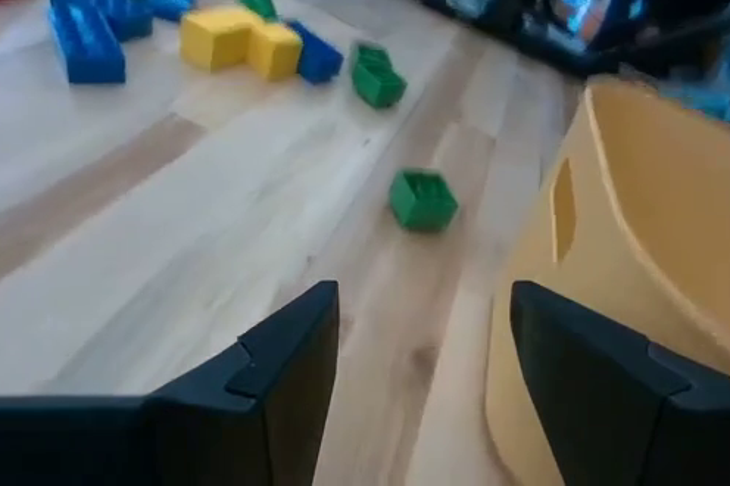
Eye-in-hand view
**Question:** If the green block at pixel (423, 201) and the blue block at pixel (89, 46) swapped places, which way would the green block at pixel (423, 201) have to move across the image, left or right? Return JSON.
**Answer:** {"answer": "left"}

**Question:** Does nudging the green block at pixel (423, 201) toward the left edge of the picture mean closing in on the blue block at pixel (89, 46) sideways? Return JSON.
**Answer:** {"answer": "yes"}

